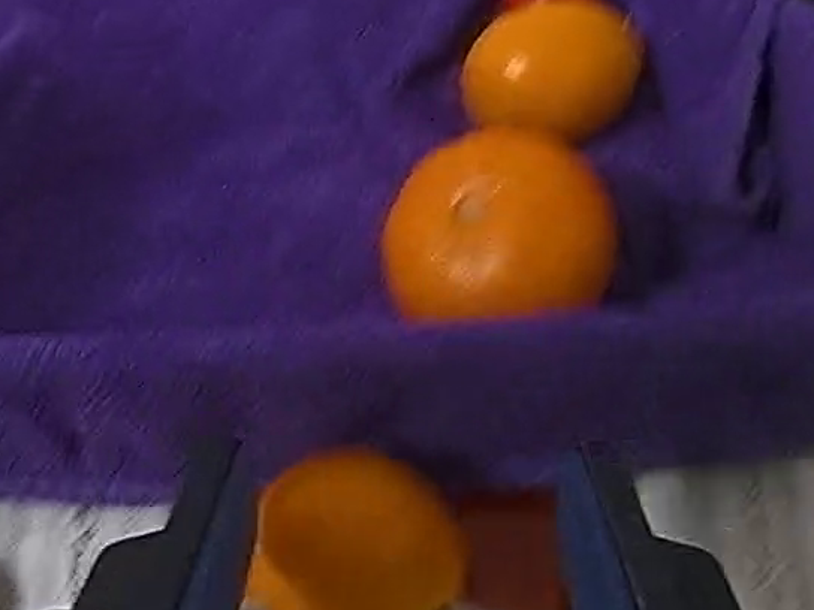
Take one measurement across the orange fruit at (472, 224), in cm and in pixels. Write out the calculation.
Physical size ≈ 4.0 cm
Endpoints: (381, 235), (612, 209)
Size in the image = √((612 - 381)² + (235 - 209)²) = 232 px
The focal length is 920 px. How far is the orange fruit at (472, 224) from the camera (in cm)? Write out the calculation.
Distance = focal length × physical size / size in the image = 920 × 4.0 / 232 = 15.9 cm
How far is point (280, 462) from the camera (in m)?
0.145
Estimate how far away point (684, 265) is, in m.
0.172
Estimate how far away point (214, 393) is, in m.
0.138
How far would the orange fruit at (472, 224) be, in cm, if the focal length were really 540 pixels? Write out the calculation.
Distance = focal length × physical size / size in the image = 540 × 4.0 / 232 = 9.3 cm
